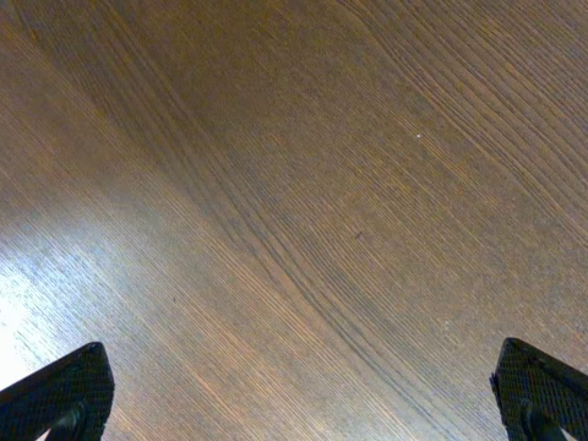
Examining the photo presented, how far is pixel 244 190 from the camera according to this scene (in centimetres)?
29.9

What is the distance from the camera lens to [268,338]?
0.30 m

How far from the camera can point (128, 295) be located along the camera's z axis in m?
0.32

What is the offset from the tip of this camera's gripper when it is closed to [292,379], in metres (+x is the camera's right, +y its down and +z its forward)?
(-0.004, 0.088, 0.209)

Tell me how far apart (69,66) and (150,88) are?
0.07 m

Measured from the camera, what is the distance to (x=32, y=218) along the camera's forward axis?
0.34 m

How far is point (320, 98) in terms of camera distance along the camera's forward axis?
284 millimetres

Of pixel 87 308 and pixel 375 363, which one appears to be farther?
pixel 87 308

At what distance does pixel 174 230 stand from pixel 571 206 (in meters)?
0.28

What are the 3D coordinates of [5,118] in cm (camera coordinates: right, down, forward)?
(-23.6, -8.4, 33.2)

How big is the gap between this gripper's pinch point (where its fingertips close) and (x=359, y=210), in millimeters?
199

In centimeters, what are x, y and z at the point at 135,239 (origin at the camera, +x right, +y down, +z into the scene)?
(-12.5, 1.5, 31.9)

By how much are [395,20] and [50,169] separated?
0.29m

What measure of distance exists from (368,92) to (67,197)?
251 millimetres

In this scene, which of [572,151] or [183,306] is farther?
[183,306]

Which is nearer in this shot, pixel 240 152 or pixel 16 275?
pixel 240 152

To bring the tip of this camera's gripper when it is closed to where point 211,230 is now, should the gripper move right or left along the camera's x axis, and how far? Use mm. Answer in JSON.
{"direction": "left", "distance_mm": 65}

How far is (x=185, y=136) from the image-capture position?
0.998 ft

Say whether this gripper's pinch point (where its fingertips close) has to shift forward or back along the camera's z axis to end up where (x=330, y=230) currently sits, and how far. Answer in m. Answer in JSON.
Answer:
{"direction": "forward", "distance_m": 0.195}

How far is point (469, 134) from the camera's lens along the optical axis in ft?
0.88

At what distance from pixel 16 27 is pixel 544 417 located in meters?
0.41

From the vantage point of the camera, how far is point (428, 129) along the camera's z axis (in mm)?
272

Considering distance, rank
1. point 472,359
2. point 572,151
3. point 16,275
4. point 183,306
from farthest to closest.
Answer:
point 16,275 > point 183,306 > point 472,359 > point 572,151

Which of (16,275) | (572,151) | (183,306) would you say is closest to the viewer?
(572,151)

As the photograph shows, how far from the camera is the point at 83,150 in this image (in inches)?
12.63

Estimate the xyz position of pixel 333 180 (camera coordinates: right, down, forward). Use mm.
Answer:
(29, -29, 287)
